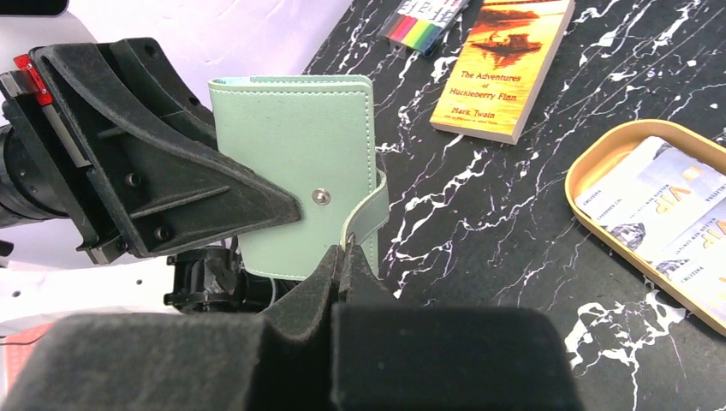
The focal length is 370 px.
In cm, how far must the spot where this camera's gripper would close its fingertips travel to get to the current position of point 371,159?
4.2

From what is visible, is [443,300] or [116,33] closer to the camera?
[443,300]

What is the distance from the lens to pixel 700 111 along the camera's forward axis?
0.324 m

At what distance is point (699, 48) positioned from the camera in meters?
0.339

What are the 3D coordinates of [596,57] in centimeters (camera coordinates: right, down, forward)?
(24.6, -16.0, 38.8)

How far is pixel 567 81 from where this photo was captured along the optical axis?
39.7 centimetres

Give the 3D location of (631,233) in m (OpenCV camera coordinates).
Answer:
(0.221, 0.020, 0.303)

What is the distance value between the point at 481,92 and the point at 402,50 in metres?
0.173

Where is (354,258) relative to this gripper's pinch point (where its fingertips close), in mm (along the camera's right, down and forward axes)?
(5, -2, -27)

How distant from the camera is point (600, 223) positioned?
317 millimetres

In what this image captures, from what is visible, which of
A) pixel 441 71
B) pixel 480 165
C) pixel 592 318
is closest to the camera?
pixel 592 318

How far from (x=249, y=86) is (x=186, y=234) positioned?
84 mm

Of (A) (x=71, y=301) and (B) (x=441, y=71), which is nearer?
(A) (x=71, y=301)

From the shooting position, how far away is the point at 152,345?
32 mm

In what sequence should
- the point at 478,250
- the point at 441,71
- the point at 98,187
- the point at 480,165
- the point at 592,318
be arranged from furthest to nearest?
the point at 441,71
the point at 480,165
the point at 478,250
the point at 592,318
the point at 98,187

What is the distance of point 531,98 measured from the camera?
399 mm

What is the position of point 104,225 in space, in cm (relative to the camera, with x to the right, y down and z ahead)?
(-12.5, 0.8, 17.8)

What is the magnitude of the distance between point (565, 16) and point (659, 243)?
26.3 cm

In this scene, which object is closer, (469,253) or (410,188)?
(469,253)

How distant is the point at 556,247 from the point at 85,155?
1.206 ft

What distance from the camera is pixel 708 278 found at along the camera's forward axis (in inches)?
11.00

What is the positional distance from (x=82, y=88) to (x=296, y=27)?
1.908ft

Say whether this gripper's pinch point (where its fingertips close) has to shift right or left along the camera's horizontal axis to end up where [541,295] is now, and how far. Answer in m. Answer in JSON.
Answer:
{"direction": "right", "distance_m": 0.175}

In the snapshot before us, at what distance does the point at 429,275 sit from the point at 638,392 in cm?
20.3

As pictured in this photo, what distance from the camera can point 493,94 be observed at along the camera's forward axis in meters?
0.417

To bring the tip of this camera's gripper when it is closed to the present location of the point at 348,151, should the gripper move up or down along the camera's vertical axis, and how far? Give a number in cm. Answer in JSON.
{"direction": "up", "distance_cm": 4.3}

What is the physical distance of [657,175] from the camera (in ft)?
1.003
